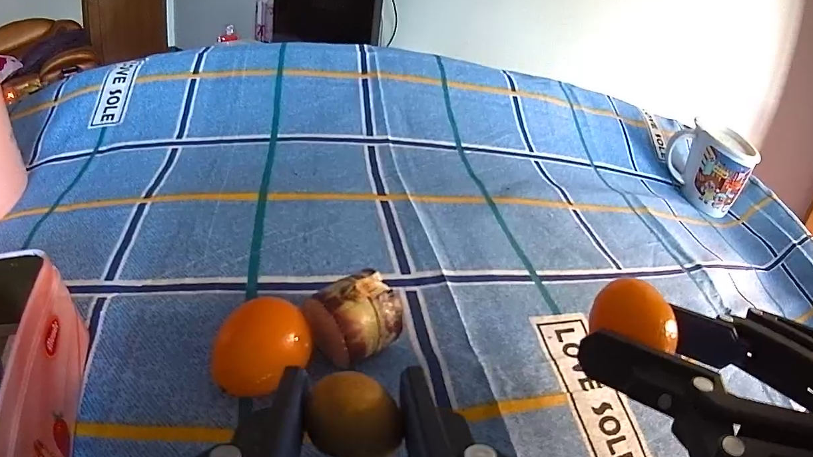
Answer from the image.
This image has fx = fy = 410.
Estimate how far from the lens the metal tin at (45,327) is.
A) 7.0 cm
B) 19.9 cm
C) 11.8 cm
C
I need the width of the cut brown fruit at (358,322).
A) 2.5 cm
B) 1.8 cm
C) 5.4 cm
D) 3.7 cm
D
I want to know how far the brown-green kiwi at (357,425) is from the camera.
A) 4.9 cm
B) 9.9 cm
B
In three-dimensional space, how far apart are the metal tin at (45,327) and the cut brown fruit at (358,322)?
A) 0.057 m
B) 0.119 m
B
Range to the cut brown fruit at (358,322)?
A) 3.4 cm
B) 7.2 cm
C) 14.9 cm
C
